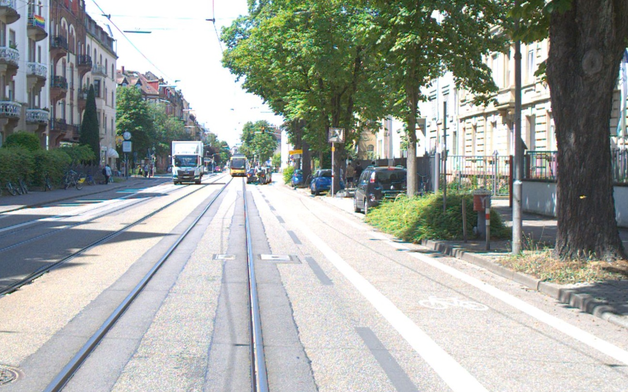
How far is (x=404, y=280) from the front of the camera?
1128cm

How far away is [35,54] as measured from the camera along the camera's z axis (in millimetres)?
61265

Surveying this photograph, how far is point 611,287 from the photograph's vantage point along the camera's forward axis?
10.2 metres

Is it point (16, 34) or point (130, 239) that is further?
point (16, 34)

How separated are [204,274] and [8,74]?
47.5 meters

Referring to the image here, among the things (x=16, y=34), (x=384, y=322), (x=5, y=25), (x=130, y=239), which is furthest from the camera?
(x=16, y=34)

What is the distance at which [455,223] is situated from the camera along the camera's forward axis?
17.9m

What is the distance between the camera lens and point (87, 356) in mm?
6440

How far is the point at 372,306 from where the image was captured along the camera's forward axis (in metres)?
9.03

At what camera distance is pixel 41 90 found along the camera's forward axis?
6140cm

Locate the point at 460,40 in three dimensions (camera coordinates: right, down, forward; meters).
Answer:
(4.35, -4.40, 23.50)

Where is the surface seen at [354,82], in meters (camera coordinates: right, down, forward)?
(2.03, -5.47, 39.70)

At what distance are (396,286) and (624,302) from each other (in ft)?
9.37

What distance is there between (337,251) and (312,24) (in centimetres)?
3099

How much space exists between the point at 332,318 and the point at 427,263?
18.6 ft

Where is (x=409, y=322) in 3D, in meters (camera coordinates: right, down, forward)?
(0.97, 1.24, 8.16)

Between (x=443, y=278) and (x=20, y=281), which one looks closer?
(x=20, y=281)

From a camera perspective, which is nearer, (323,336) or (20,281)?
(323,336)

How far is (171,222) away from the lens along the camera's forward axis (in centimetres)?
2122

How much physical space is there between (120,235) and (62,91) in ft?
180

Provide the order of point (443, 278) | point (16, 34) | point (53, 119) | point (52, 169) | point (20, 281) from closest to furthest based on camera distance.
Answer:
point (20, 281) < point (443, 278) < point (52, 169) < point (16, 34) < point (53, 119)

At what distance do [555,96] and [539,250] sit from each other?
3.44 m

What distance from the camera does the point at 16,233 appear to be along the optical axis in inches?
705
